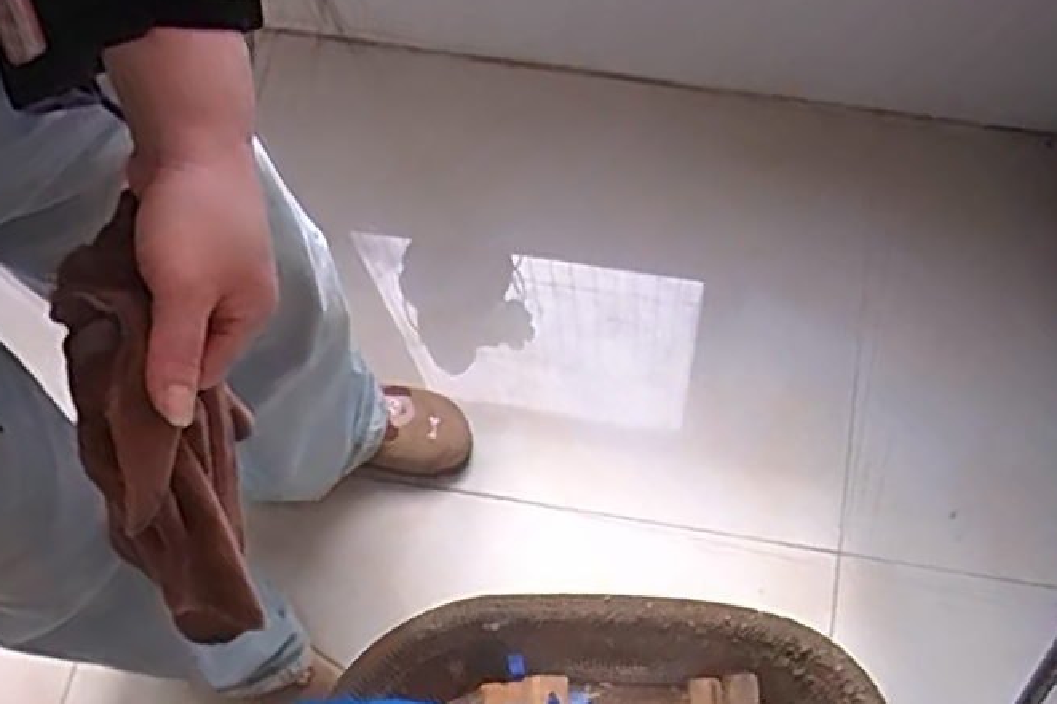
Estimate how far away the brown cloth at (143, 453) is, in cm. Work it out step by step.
Edge pixels: (86, 243), (244, 634)
Actual span ≈ 21.0 cm
Span in the image = √((244 − 86)² + (634 − 243)²) = 422 px
Focal length ≈ 970 px
Depth = focal length × actual span ÷ span in the image = 970 × 21.0 ÷ 422 = 48.3 cm
